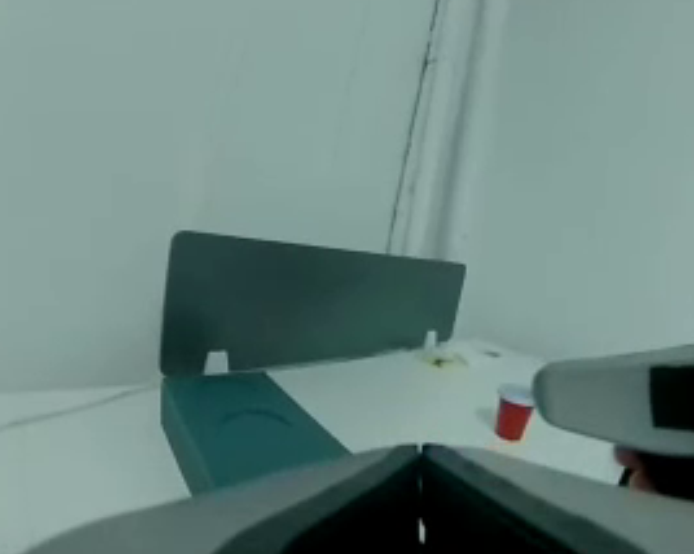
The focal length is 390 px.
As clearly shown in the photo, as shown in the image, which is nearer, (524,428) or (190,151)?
(524,428)

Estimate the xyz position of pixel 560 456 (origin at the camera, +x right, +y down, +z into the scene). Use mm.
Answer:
(345, 310, 561)

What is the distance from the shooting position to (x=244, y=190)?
770 mm

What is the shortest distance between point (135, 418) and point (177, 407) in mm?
134

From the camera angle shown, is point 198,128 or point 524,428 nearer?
point 524,428

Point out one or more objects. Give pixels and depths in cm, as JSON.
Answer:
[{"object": "box", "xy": [252, 433], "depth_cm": 43.3}]

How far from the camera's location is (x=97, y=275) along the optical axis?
62.5 cm

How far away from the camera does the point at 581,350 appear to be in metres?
0.983

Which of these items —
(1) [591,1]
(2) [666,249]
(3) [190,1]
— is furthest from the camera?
(1) [591,1]

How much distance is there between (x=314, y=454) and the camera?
0.411m

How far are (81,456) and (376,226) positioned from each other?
805 mm

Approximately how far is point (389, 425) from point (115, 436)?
0.406m

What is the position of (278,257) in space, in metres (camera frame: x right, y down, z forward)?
(-0.125, -0.035, 0.715)

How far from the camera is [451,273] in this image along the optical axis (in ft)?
3.535

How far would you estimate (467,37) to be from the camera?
3.577 feet

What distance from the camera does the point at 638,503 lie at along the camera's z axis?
2.34 inches

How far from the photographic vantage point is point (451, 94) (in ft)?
3.664

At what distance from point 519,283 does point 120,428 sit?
1.047 metres
